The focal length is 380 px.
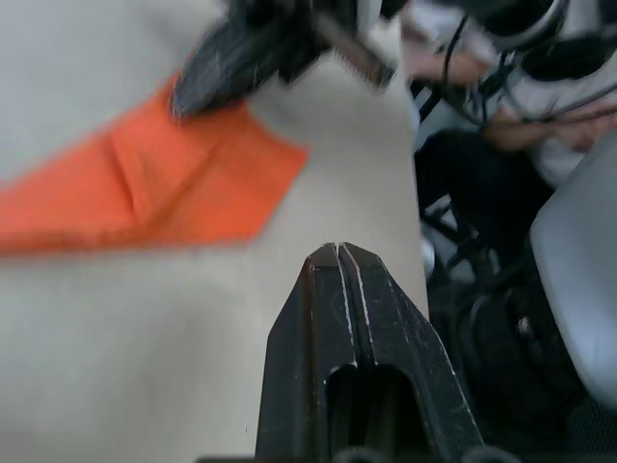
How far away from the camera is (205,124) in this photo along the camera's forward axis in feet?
0.590

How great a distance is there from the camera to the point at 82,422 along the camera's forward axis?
0.100 metres

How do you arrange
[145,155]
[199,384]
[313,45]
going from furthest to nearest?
1. [313,45]
2. [145,155]
3. [199,384]

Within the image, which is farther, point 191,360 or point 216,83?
point 216,83

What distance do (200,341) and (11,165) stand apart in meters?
0.086

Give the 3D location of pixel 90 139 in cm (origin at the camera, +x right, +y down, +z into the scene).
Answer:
(-8.4, -3.5, 14.4)

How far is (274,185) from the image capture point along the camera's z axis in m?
0.184

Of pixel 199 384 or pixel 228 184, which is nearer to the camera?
pixel 199 384

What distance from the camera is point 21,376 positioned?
98 millimetres

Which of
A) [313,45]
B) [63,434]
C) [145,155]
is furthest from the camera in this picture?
[313,45]

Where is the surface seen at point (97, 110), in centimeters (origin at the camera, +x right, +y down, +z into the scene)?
(-8.6, -4.9, 15.2)

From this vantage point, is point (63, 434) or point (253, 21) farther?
point (253, 21)

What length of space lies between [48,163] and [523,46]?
304 mm

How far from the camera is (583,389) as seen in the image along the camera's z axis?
26.0 centimetres

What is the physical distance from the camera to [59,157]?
13.4 cm

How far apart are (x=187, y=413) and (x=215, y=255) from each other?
0.057 meters

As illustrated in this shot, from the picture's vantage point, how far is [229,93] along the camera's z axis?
18.2 centimetres

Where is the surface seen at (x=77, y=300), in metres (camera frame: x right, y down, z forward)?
(-0.070, 0.021, 0.114)

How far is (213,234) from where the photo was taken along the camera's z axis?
0.151m

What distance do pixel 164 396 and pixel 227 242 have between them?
0.062 m

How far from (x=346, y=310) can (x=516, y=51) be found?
298mm

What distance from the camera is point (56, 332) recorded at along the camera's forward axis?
107 mm

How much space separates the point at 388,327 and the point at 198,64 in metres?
0.160
